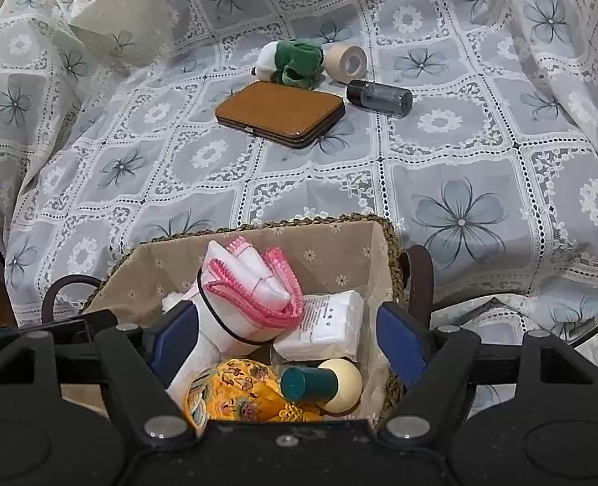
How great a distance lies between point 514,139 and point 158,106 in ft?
1.57

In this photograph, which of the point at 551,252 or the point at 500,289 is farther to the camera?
the point at 500,289

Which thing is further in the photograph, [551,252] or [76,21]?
[76,21]

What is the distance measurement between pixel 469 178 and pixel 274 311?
0.606 ft

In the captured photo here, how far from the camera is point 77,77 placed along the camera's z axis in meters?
0.61

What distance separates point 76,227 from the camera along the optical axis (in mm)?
415

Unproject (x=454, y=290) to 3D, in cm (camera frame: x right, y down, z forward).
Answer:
(12.1, 3.8, 30.6)

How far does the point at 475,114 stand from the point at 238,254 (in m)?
0.26

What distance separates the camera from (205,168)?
16.46 inches

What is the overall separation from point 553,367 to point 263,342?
0.785ft

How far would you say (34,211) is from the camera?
1.574 feet

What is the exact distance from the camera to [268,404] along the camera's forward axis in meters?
0.25

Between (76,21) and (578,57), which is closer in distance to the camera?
(578,57)

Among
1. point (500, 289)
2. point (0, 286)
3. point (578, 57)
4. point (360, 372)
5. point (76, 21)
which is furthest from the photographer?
point (0, 286)

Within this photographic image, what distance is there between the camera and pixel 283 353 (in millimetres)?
293

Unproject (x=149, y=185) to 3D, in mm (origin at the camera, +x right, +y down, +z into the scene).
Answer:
(-161, -60, 425)

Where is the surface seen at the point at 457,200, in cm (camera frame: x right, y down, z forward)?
(12.4, -3.2, 30.6)

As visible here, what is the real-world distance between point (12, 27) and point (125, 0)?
0.670 feet

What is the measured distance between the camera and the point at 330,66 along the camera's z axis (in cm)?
45.4

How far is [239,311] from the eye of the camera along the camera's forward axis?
0.919ft

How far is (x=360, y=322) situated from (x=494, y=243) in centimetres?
11.4

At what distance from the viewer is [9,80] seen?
0.47 m

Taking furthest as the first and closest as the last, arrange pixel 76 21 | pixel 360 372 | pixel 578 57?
pixel 76 21, pixel 578 57, pixel 360 372
